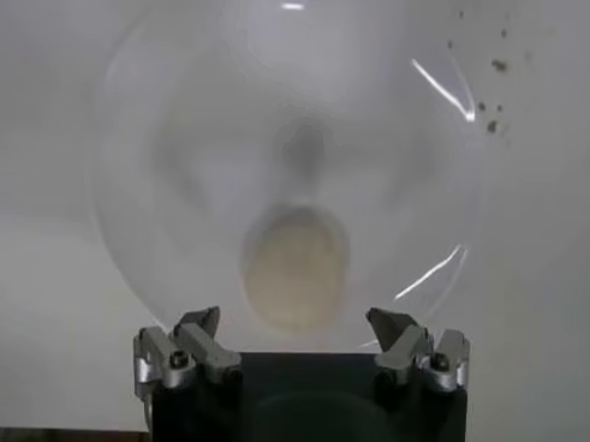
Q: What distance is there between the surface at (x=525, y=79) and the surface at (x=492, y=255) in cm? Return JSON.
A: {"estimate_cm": 16.5}
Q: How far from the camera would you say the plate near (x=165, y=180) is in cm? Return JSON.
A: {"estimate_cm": 30.9}
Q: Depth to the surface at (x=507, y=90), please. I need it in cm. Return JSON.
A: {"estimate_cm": 36.9}
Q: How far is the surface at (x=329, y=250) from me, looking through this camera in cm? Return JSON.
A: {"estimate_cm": 33.3}
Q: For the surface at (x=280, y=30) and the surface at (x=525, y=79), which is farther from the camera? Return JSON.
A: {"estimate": "surface at (x=525, y=79)"}
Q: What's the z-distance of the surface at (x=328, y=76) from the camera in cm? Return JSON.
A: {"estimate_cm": 33.0}
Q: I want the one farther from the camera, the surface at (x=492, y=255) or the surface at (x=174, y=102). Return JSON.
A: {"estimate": "surface at (x=492, y=255)"}
